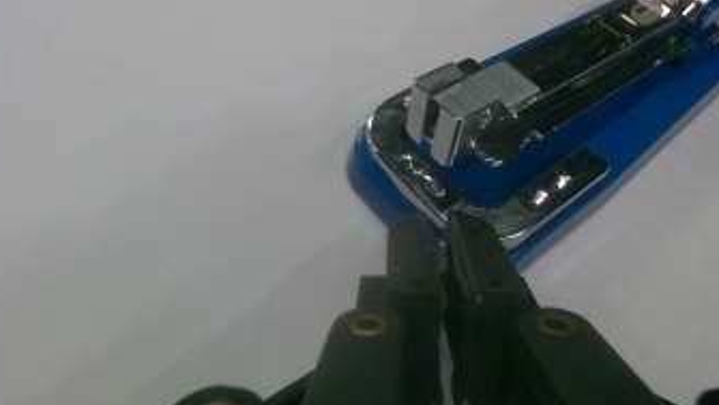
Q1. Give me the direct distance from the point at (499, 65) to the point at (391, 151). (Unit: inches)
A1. 1.3 in.

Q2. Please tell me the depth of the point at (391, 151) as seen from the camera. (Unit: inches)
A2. 4.7 in.

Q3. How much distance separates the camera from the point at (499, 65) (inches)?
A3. 4.4 in.

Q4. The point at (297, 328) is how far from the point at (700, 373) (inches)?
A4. 3.8 in.

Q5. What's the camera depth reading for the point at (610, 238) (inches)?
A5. 4.8 in.

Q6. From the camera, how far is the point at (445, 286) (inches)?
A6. 3.4 in.

